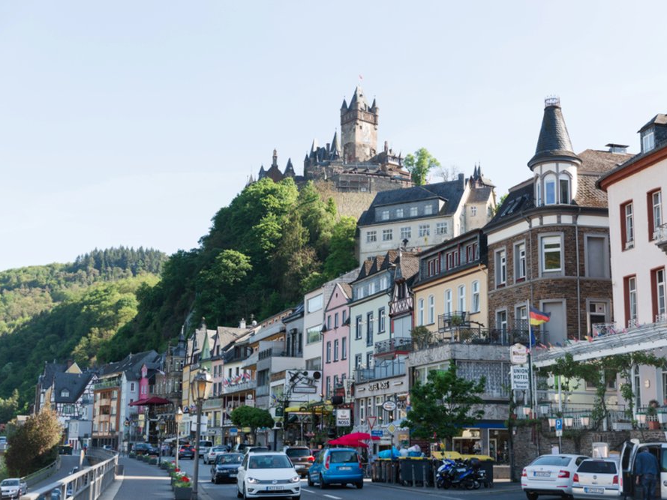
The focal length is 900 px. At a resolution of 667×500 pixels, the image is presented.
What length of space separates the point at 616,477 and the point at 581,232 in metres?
20.1

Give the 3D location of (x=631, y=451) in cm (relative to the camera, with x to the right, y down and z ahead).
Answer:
(698, 473, 2095)

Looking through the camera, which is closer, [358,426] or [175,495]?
[175,495]

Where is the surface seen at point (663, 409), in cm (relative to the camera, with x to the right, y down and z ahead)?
(1075, 521, 2910)

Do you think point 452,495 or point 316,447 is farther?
point 316,447

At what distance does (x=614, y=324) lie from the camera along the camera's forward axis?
36217mm

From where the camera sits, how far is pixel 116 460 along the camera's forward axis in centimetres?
4070

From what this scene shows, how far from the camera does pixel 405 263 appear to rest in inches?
2216

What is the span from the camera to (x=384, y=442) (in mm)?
49428

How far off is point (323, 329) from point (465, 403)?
31.7m

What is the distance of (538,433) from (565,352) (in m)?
3.41

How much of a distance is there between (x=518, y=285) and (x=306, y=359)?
31198mm

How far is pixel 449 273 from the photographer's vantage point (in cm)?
4877

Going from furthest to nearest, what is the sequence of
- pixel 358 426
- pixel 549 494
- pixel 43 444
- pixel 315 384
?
pixel 43 444 → pixel 315 384 → pixel 358 426 → pixel 549 494

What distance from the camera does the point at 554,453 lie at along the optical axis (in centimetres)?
3109

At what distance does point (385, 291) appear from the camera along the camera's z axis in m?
57.4

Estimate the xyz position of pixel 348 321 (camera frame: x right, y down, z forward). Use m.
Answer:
(1.05, 4.98, 62.77)

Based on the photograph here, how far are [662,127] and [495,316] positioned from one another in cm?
1352

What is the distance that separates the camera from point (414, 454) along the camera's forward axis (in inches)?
1372

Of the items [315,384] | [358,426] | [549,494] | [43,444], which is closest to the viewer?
[549,494]

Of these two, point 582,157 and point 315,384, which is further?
point 315,384

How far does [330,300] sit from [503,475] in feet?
103

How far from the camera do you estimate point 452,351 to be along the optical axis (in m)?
40.9
